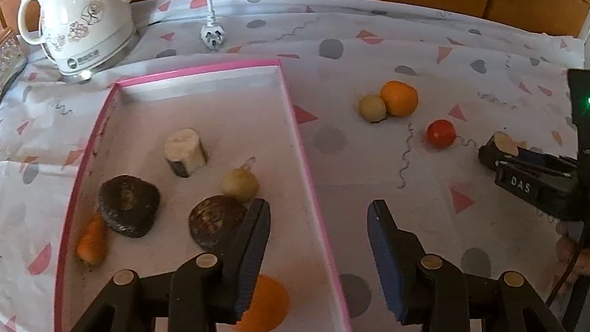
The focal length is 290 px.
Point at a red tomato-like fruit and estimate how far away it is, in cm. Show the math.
Location: (442, 135)
Edges: (441, 119), (441, 148)
Apparent size = 148 - 119 = 29 px
Actual size ≈ 2.7 cm
Distance = focal length * actual size / apparent size = 290 * 2.7 / 29 = 27.0 cm
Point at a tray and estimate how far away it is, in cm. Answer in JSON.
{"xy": [238, 105], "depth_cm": 27.1}
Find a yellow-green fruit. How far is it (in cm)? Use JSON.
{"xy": [372, 109], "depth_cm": 27.2}
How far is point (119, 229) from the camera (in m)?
0.153
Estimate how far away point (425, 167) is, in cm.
24.5
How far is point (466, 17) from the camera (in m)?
0.470
